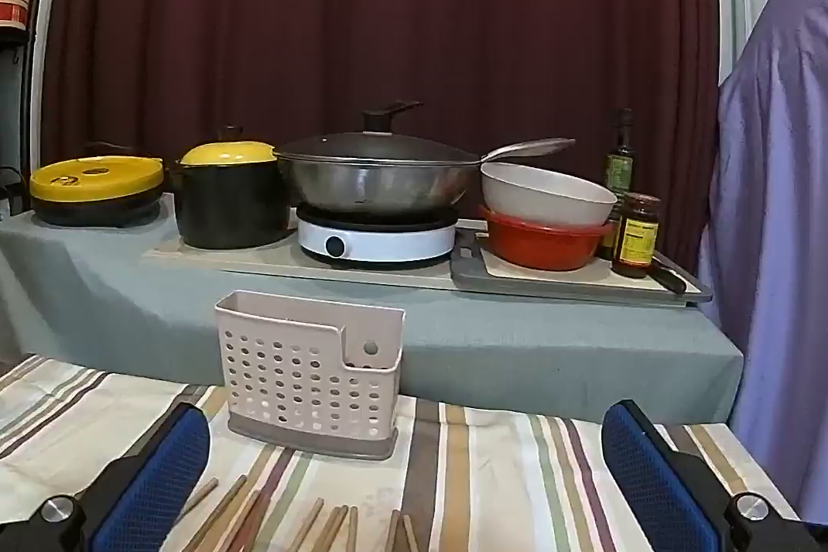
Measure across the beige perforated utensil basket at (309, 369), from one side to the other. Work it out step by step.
Physical span ≈ 15.7 cm
Opposite edges: (296, 448), (313, 299)
Span in the image = √((313 − 296)² + (448 − 299)²) = 150 px
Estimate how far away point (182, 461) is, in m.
0.094
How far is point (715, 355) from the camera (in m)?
0.552
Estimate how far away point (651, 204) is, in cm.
66.3
